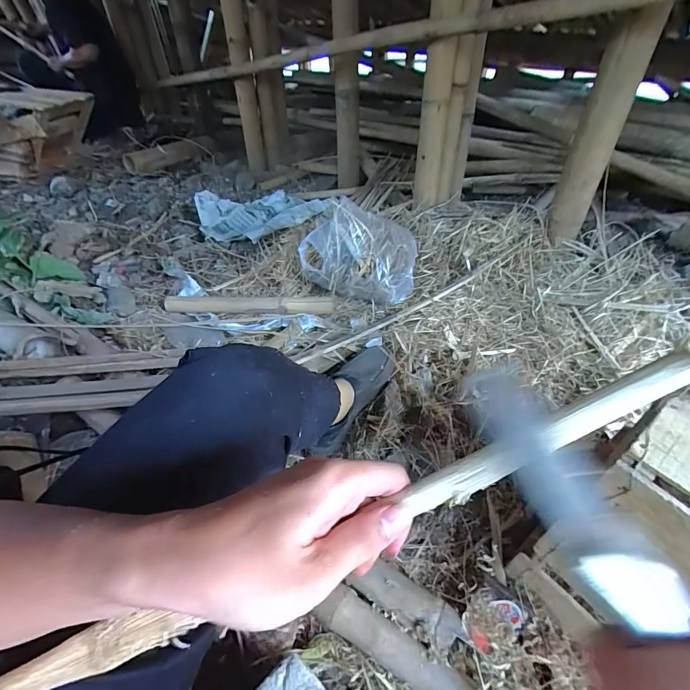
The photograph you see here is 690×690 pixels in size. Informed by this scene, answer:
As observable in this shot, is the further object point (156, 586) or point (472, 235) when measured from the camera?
point (472, 235)

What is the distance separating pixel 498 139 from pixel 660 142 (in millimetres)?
550

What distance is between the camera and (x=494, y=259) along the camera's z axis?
106.4 cm

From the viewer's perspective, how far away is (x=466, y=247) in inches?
43.46

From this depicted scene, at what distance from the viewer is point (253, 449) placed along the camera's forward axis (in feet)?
0.93

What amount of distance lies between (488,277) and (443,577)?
2.525 ft

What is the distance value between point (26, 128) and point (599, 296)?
207.3cm

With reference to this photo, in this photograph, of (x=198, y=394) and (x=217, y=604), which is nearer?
(x=217, y=604)

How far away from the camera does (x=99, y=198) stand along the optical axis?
148.9 centimetres

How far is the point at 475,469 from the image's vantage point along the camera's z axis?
204 millimetres

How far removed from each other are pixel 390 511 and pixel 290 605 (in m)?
0.07

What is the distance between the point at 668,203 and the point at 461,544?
66.20 inches

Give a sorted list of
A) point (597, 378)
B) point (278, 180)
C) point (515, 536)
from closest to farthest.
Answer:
point (515, 536) < point (597, 378) < point (278, 180)

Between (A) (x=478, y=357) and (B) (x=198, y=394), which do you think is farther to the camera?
(A) (x=478, y=357)

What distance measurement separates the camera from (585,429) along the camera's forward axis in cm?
20.2

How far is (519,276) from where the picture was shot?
1.05 meters

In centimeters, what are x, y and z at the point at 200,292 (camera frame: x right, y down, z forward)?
(-40.1, -14.6, 103.8)

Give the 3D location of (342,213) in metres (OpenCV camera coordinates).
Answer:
(-0.007, -0.327, 0.930)

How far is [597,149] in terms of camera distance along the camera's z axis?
0.95m

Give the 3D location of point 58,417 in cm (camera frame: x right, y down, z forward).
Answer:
(-54.5, 13.7, 71.3)

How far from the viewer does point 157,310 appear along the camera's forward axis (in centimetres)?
101.5

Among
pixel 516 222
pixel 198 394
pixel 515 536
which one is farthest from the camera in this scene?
pixel 516 222

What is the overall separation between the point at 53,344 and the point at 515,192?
1.66 metres
